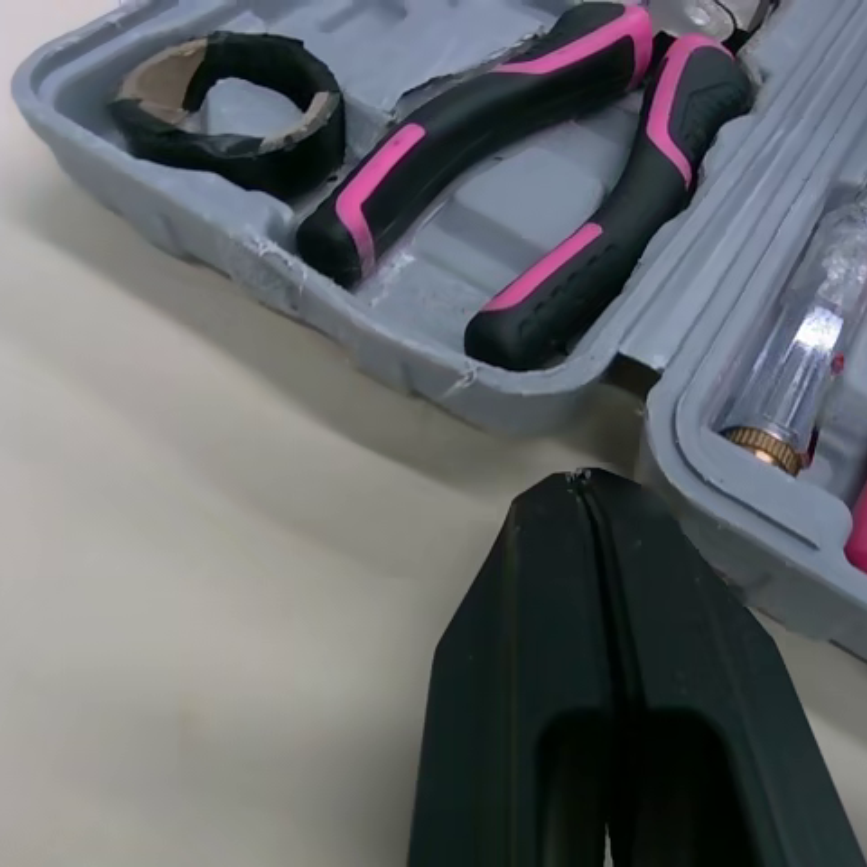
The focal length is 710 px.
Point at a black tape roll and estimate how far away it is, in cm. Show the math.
Pixel: (286, 163)
Endpoints: (130, 74), (344, 135)
Span in pixels = sqrt((344 - 130)**2 + (135 - 74)**2) = 223 px
Physical span ~ 3.9 cm
Depth = focal length * physical span / span in pixels = 710 * 3.9 / 223 = 12.4 cm
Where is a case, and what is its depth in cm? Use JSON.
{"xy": [833, 64], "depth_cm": 15.5}
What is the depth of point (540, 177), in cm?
13.9
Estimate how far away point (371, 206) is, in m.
0.12
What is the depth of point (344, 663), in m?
0.10
